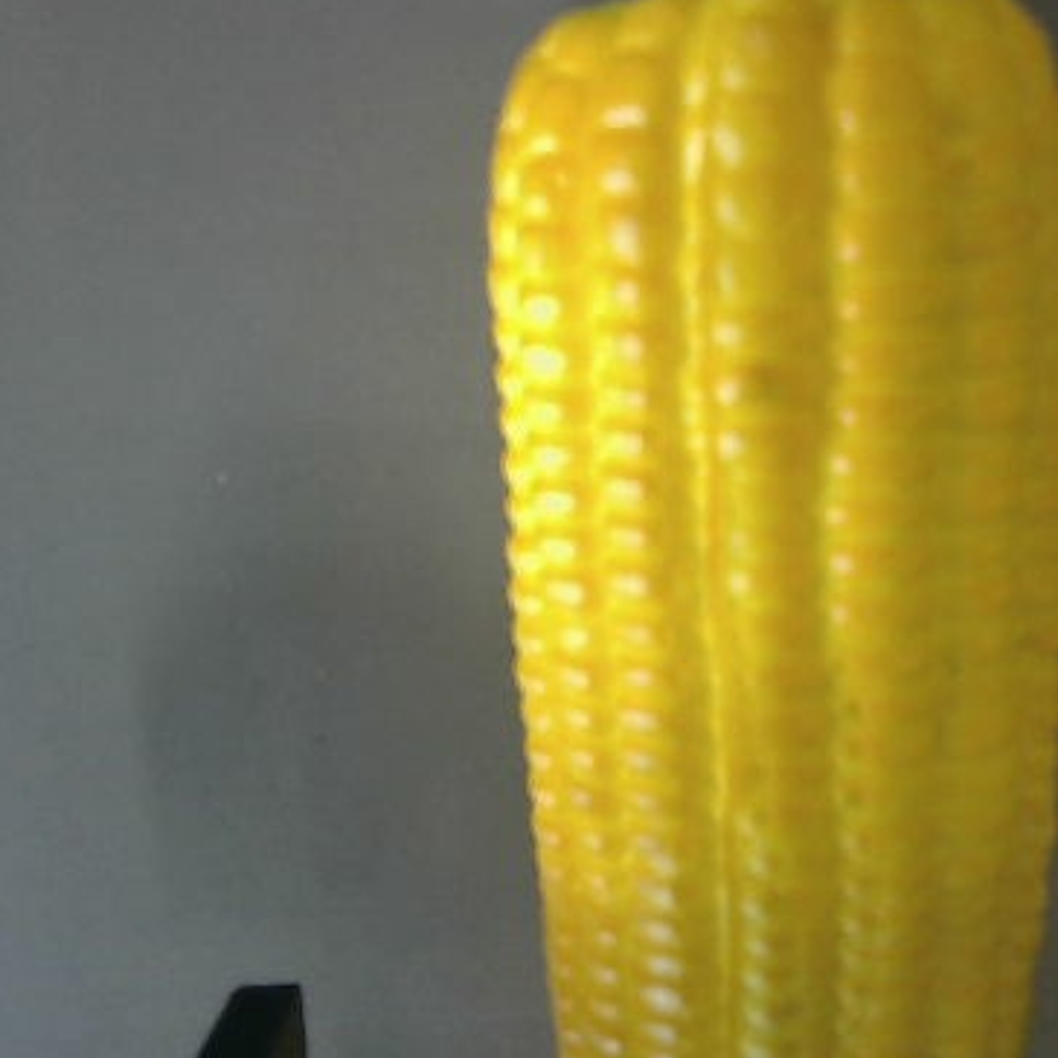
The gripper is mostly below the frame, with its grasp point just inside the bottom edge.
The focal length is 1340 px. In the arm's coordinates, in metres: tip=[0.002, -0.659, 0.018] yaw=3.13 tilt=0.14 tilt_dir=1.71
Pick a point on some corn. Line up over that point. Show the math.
Corn: at (783, 582)
Spot straight below the gripper: (700, 987)
Error right in the image ≈ 0.001 m
Error up in the image ≈ 0.066 m
Image right, in the arm's axes = (cos(yaw), sin(yaw)) = (cos(3.13), sin(3.13)) = (-1.000, 0.012)
Image up, in the arm's axes = (-sin(yaw), cos(yaw)) = (-0.012, -1.000)
Move = error right * image right + error up * image up = 0.001 * (-1.000, 0.012) + 0.066 * (-0.012, -1.000) = (-0.002, -0.066) m
Target = tip + move = (0.002, -0.659) + (-0.002, -0.066) = (0.000, -0.725) m
Length of the move = sqrt((-0.002)^2 + (-0.066)^2) = 0.066 m
Lined up to begin with (within 0.02 m)? 0.066 >= 0.02, so no
